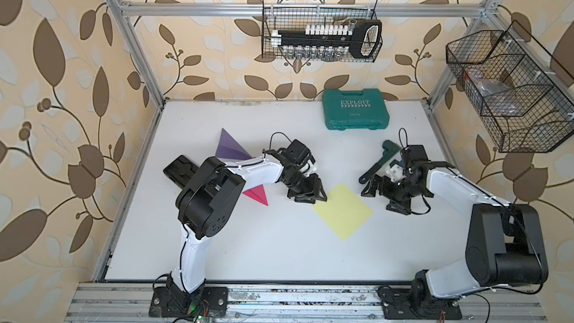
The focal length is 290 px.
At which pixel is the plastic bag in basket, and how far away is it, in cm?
(499, 99), 71.4 cm
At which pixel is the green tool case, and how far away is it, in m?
(365, 109), 1.143 m
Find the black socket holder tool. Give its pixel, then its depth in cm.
(362, 39), 86.1 cm
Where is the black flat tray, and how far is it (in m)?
(181, 166), 1.008 m
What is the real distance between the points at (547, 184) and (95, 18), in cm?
133.9
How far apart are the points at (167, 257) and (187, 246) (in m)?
0.059
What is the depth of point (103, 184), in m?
0.891
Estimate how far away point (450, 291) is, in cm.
57.9
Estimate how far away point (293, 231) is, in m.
0.870
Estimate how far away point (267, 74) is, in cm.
117.0
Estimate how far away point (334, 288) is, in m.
0.775
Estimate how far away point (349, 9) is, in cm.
92.5
